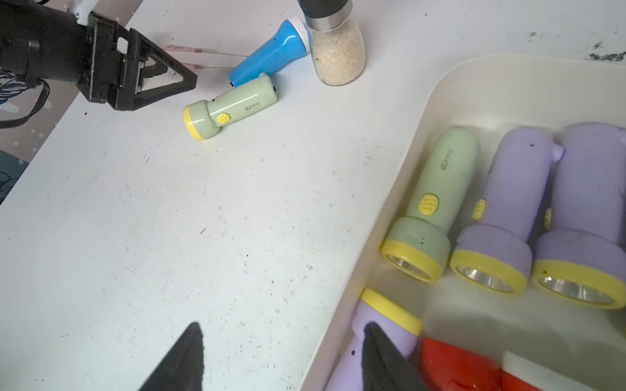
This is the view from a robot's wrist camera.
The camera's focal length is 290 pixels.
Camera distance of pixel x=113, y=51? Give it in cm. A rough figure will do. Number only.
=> 23
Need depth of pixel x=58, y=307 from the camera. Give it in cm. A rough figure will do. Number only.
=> 35
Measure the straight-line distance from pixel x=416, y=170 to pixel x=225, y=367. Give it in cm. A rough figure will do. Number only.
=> 24
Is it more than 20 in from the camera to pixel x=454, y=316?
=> Nope
